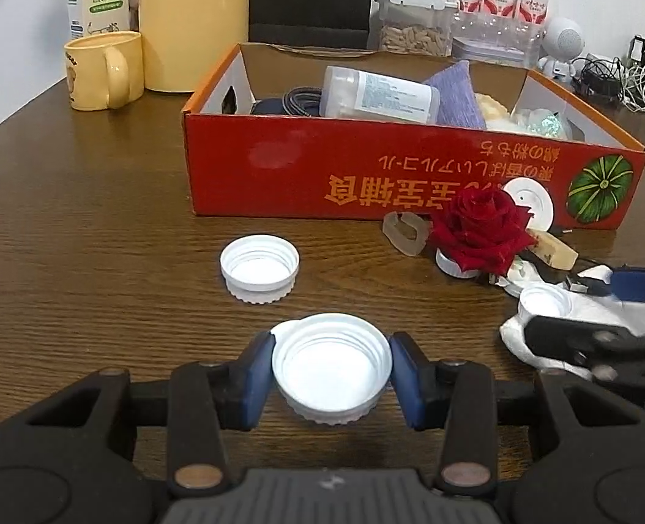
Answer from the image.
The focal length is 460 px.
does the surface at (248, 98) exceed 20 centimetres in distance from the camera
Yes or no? yes
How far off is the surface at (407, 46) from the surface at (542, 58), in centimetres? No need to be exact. It comes to 30 centimetres.
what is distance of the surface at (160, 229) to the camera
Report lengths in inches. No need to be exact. The camera is 11 inches from the surface at (160, 229).
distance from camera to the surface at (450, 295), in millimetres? The surface at (450, 295) sits about 244 millimetres away.
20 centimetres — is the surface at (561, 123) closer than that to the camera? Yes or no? no
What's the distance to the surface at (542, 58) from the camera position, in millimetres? Looks like 691 millimetres.
